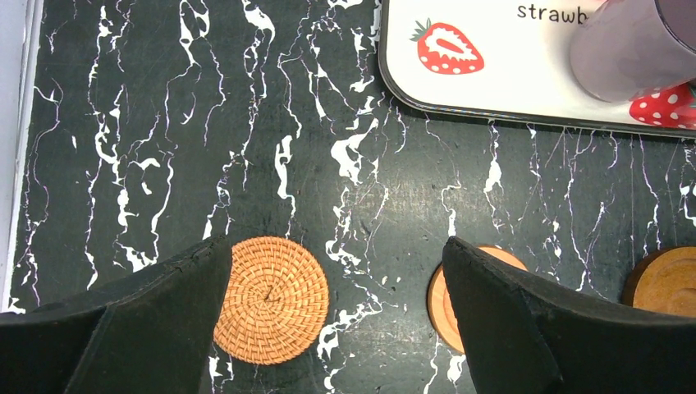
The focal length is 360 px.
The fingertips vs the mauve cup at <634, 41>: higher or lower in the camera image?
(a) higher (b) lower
(b) lower
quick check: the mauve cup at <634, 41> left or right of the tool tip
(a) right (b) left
(a) right
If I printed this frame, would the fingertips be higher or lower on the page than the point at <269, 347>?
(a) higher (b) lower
(a) higher
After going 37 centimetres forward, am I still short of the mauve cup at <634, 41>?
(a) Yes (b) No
(b) No
